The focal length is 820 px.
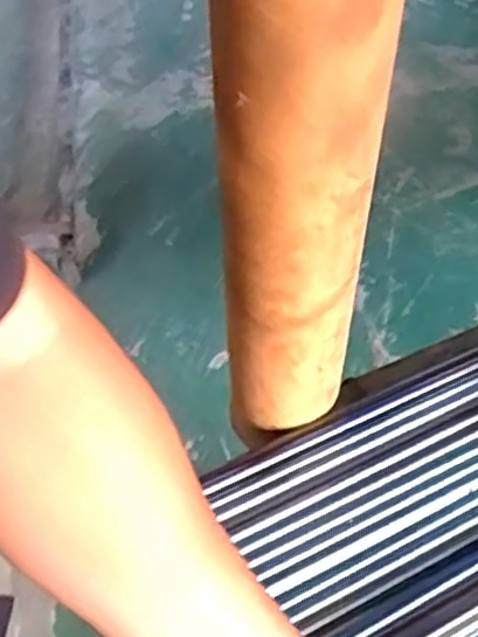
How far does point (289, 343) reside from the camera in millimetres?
543

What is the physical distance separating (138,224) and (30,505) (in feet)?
4.697

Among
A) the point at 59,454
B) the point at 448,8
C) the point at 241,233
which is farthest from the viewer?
the point at 448,8

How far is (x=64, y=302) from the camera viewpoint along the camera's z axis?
1.388ft

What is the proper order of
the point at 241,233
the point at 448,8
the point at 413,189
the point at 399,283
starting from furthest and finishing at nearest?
the point at 448,8 → the point at 413,189 → the point at 399,283 → the point at 241,233

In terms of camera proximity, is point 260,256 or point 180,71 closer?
point 260,256

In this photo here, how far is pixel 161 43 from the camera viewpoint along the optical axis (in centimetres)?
197.0

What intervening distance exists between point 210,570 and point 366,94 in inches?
9.80

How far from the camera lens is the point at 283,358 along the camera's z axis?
0.558 meters

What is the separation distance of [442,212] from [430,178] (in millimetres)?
103

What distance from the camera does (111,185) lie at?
6.123 ft

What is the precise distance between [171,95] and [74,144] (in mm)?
310

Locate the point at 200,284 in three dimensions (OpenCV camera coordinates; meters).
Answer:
(-0.081, -0.073, 1.747)

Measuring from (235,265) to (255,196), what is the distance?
0.244ft

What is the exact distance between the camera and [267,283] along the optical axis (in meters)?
0.494

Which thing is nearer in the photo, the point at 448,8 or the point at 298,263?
the point at 298,263

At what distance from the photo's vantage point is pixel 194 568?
427 mm

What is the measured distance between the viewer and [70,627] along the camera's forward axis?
1.387 meters

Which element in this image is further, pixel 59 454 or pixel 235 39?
pixel 59 454

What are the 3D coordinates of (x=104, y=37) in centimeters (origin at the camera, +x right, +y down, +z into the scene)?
(-33.4, -69.5, 201.7)

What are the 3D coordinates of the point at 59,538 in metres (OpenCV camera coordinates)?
(-0.087, 0.106, 0.420)

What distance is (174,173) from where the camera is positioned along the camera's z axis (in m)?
1.841

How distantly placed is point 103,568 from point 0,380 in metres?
0.105
